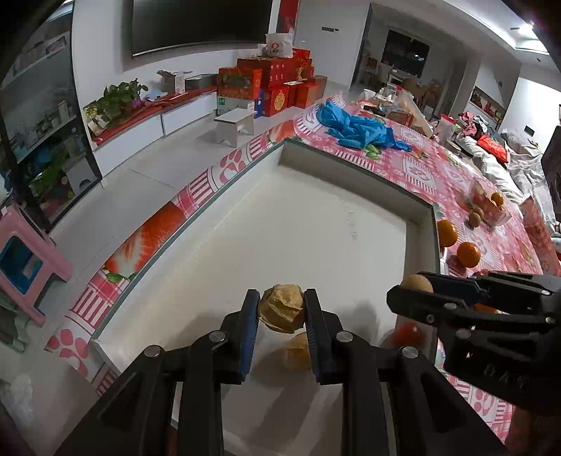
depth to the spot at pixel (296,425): 0.103 m
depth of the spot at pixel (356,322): 0.156 m
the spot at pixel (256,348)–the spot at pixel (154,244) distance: 0.114 m
